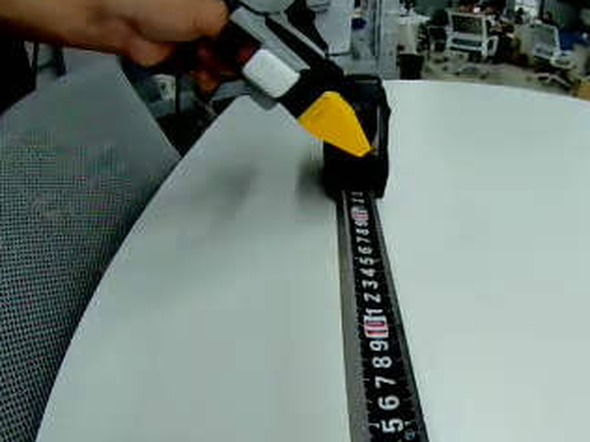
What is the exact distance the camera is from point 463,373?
5.76 inches

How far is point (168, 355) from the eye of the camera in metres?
0.184

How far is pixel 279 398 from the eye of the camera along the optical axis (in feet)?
0.502

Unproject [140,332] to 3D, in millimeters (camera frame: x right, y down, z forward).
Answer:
(-88, 54, 202)

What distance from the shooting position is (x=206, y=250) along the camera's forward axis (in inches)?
9.98

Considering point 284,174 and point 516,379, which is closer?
point 516,379

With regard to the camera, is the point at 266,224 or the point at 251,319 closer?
the point at 251,319

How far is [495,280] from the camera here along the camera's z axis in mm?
191

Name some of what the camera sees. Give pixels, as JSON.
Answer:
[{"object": "case", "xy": [357, 159]}]

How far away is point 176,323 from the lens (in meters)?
0.202

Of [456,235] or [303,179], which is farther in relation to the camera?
[303,179]

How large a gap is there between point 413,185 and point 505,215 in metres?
0.073

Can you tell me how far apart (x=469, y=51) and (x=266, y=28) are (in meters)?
4.656

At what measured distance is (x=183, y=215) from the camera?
301mm

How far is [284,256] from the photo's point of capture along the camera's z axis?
0.233 meters

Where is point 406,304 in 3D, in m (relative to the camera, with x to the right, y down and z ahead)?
(0.054, 0.041, 0.185)

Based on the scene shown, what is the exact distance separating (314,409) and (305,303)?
6.2 cm

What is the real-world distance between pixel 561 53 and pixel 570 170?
16.219ft
